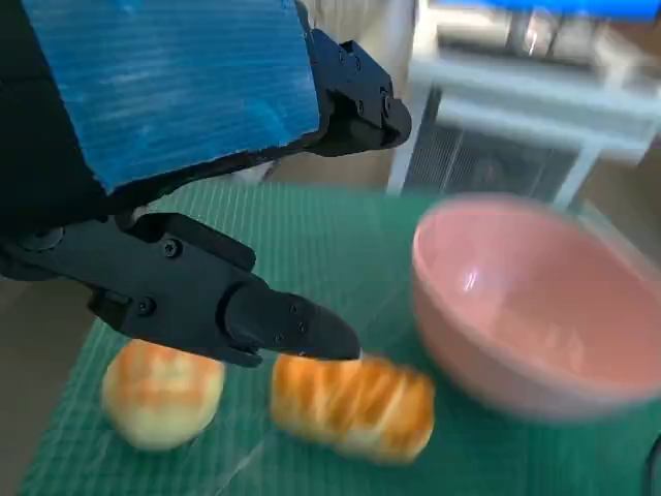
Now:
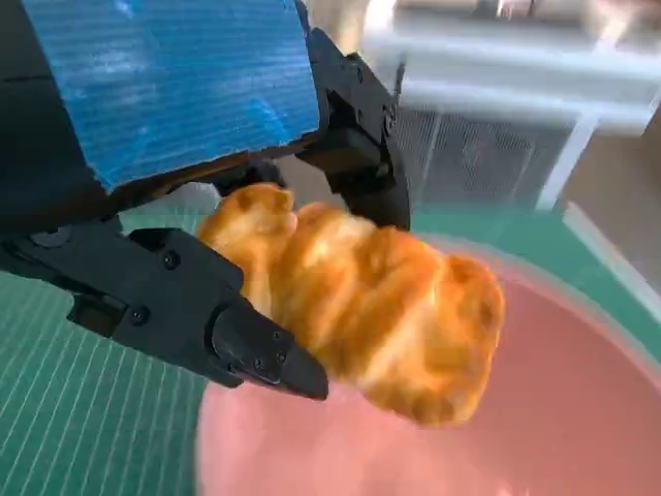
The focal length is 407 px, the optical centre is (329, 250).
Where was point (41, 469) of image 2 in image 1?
hidden
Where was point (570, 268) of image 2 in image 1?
hidden
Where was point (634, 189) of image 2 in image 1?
[628, 217]
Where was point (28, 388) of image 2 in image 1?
hidden
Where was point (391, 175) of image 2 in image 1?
moved
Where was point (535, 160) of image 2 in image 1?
[543, 181]
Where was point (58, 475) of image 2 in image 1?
hidden
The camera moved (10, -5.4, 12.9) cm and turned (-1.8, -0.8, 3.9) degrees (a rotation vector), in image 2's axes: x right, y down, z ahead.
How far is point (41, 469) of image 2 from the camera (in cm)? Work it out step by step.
Match in image 1: hidden, so can't triangulate
Estimated depth ≈ 21.2 cm
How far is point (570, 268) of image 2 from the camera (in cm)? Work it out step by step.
Match in image 1: hidden, so can't triangulate
Estimated depth ≈ 38.1 cm
